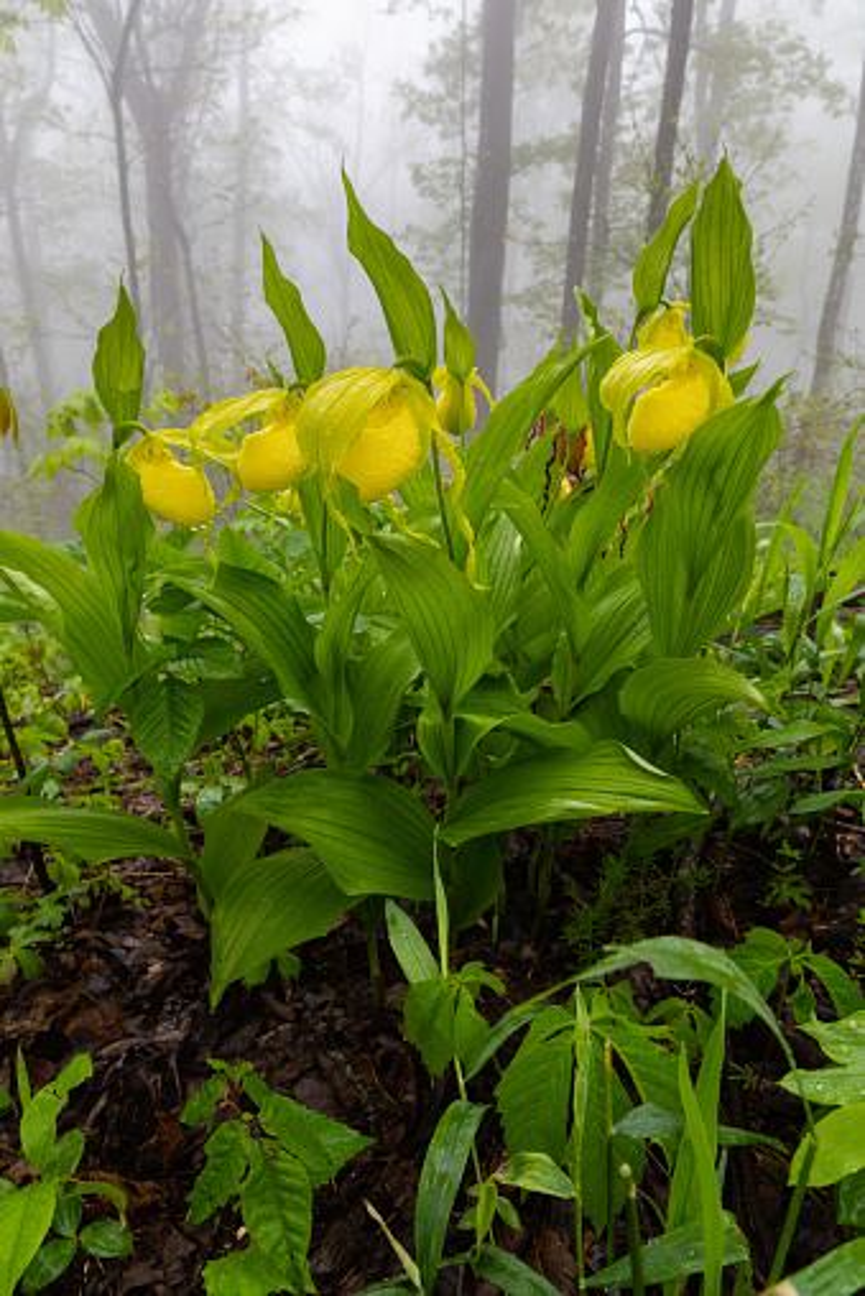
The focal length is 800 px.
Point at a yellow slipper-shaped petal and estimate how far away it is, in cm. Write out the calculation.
Location: (384, 450)
Endpoints: (361, 498), (406, 401)
Apparent span = sqrt((406 - 361)**2 + (498 - 401)**2) = 107 px
Actual span ~ 4.9 cm
Distance from the camera = focal length * actual span / apparent span = 800 * 4.9 / 107 = 36.6 cm
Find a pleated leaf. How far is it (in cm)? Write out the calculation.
Location: (705, 526)
Endpoints: (664, 654), (774, 386)
Apparent span = sqrt((774 - 664)**2 + (654 - 386)**2) = 290 px
Actual span ~ 15.6 cm
Distance from the camera = focal length * actual span / apparent span = 800 * 15.6 / 290 = 43.0 cm
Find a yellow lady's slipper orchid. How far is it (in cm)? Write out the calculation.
Location: (366, 429)
Endpoints: (299, 427), (432, 432)
Apparent span = sqrt((432 - 299)**2 + (432 - 427)**2) = 133 px
Actual span ~ 6.0 cm
Distance from the camera = focal length * actual span / apparent span = 800 * 6.0 / 133 = 36.1 cm
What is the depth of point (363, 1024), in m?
0.46
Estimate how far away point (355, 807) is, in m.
0.42
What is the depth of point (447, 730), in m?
0.42
